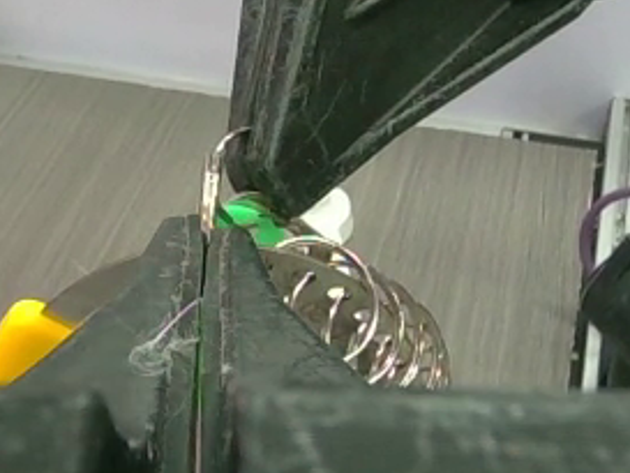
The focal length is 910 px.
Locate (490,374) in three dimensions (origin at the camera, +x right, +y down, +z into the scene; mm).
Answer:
(120, 95, 660)

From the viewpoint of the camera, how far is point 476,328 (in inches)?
27.06

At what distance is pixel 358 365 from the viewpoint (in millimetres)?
156

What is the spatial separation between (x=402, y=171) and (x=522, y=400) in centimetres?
76.6

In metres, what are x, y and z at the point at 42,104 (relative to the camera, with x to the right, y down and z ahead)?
(-0.277, -0.133, 0.889)

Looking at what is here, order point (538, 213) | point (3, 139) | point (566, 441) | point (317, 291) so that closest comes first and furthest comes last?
1. point (566, 441)
2. point (317, 291)
3. point (538, 213)
4. point (3, 139)

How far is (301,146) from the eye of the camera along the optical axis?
15.2 centimetres

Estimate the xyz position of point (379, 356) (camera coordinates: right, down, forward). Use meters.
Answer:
(0.011, 0.020, 0.161)

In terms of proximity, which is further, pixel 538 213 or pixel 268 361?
pixel 538 213

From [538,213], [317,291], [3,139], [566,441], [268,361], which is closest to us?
[566,441]

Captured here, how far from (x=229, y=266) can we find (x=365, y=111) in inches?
2.09

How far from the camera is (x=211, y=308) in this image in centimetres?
10.5

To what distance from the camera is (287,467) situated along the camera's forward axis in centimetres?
3.5

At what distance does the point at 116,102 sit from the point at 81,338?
2.689ft

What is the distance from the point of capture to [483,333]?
0.68 m

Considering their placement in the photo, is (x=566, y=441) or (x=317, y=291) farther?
(x=317, y=291)

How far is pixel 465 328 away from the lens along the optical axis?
2.256 feet

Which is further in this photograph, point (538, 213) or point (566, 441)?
point (538, 213)

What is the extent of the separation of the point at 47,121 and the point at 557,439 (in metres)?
0.89

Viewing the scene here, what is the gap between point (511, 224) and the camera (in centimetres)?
75.2

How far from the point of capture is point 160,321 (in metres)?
0.10

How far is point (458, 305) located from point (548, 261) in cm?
8.3

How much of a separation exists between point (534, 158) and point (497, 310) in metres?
0.17
